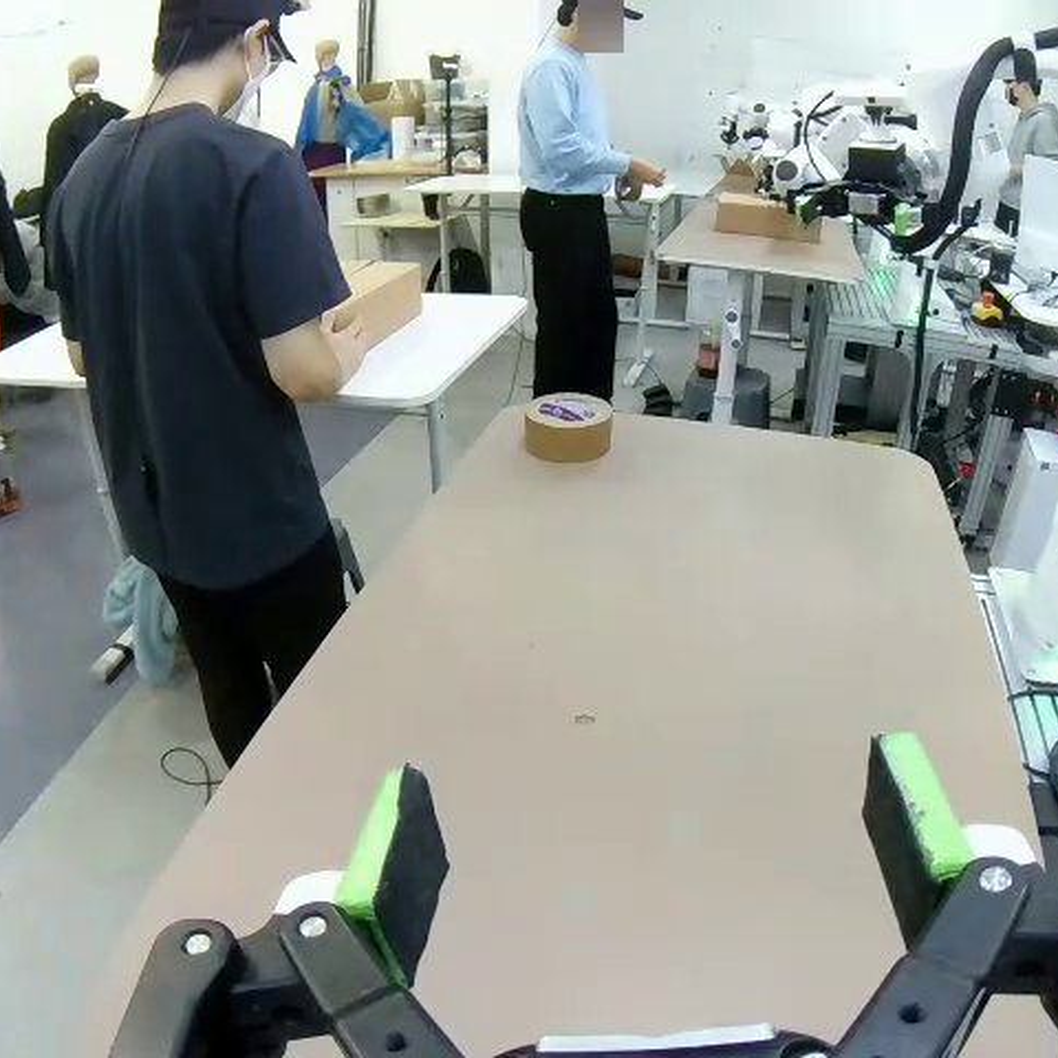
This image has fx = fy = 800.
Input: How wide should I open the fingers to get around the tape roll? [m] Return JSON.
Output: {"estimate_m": 0.108}
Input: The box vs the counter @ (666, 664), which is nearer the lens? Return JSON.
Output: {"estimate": "counter"}
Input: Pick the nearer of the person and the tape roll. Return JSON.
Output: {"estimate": "person"}
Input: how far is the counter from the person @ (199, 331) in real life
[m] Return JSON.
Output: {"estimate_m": 0.632}
